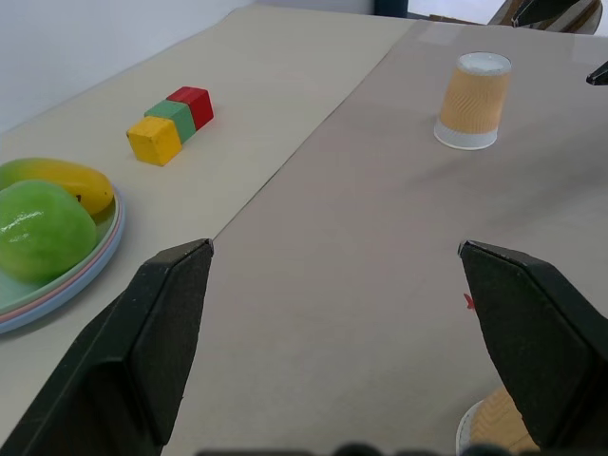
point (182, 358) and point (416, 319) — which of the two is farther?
point (416, 319)

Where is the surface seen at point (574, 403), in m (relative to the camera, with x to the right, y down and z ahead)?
(0.046, 0.029, 0.063)

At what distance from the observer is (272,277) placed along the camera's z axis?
12.29 inches

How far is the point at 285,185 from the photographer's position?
397mm

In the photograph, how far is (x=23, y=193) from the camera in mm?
271

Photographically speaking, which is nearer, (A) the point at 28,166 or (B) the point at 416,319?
(B) the point at 416,319

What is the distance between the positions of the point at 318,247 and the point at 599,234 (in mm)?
241

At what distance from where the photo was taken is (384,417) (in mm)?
228

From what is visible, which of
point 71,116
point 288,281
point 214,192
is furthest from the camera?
point 71,116

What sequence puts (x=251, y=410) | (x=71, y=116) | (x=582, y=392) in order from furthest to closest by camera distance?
(x=71, y=116), (x=251, y=410), (x=582, y=392)

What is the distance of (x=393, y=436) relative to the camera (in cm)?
22.0

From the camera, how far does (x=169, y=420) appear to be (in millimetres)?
72

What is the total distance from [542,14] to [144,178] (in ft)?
1.28

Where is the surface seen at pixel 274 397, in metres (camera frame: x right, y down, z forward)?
(-0.019, 0.109, 0.243)

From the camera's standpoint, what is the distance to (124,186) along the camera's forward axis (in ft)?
1.35

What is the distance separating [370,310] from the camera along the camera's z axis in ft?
0.93

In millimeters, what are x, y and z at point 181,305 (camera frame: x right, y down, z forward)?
(-25, 16, 78)

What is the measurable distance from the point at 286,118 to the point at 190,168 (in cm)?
14.8

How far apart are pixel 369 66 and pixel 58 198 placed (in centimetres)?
49.0

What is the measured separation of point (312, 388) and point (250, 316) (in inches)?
2.87

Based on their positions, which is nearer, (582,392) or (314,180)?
(582,392)

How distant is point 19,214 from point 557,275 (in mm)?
314

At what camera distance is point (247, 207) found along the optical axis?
1.234 ft
